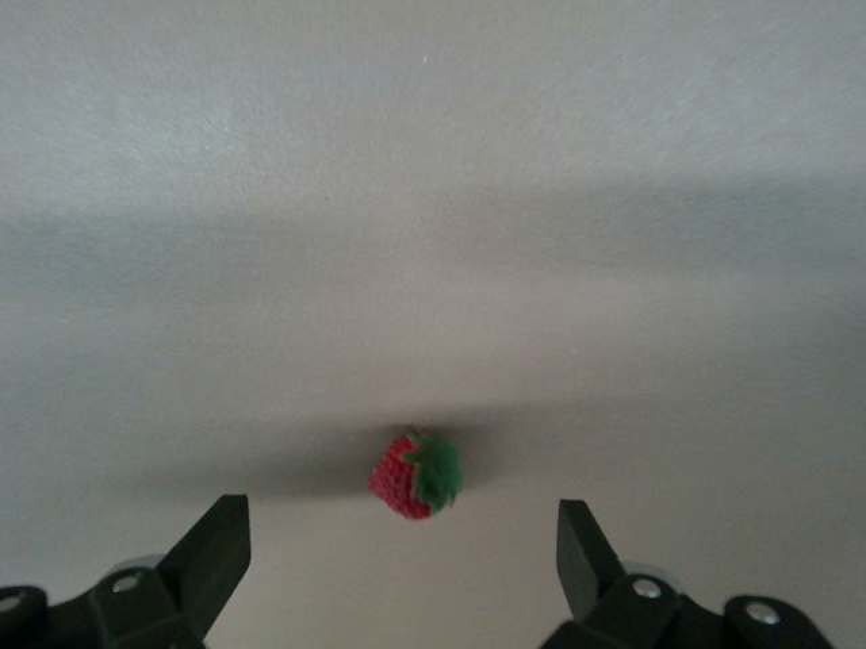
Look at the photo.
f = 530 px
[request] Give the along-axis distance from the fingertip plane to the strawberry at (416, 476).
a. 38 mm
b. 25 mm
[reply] b
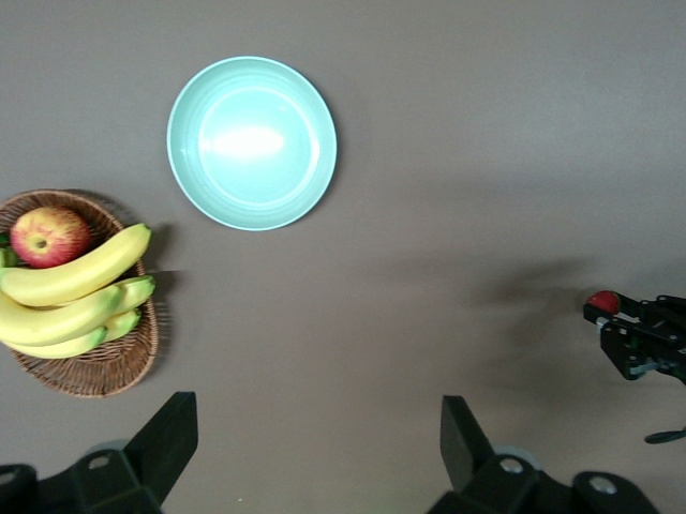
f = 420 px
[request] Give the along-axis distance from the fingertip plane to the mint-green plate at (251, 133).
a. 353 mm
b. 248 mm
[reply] a
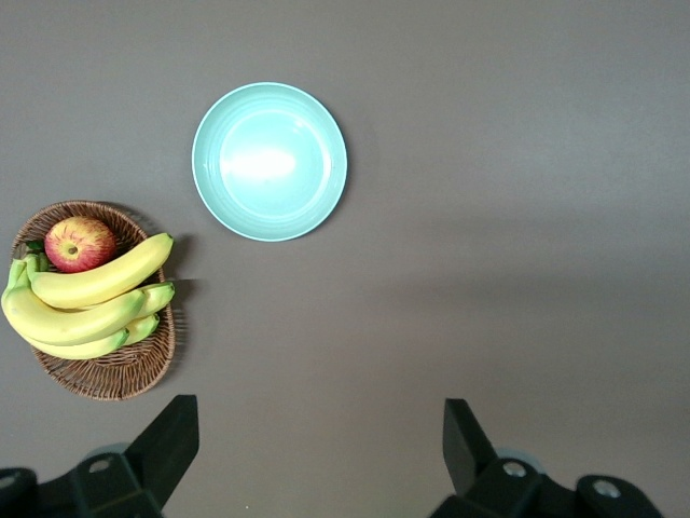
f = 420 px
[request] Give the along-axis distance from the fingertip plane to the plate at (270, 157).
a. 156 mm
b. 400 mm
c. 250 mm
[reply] b
